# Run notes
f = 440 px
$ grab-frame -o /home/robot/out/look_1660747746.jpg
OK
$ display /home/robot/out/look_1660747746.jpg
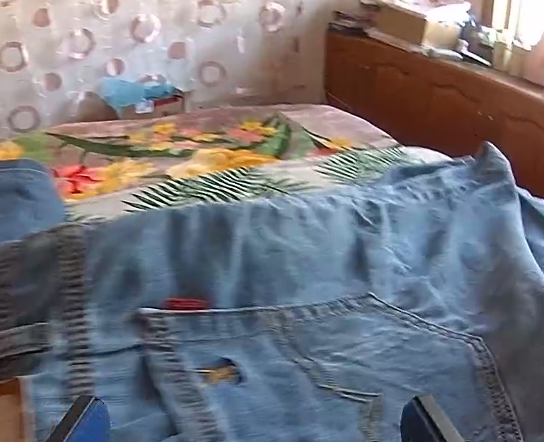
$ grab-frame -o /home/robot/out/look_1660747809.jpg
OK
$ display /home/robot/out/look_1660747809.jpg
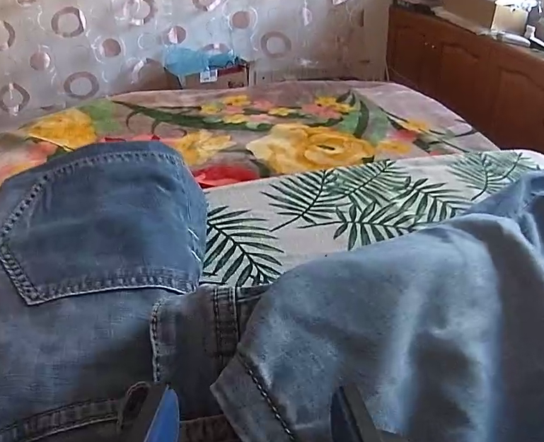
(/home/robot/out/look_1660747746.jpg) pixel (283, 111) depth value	156 cm
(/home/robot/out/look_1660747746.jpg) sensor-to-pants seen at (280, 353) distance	20 cm
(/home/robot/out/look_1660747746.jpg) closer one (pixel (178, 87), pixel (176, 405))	Pixel (176, 405)
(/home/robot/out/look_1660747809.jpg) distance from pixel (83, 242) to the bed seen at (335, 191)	23 cm
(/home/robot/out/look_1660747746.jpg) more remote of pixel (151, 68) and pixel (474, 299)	Pixel (151, 68)
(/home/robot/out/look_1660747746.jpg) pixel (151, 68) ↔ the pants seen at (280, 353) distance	195 cm
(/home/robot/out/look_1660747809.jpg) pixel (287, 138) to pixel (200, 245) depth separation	82 cm
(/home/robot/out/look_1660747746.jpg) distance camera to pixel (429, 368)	21 cm
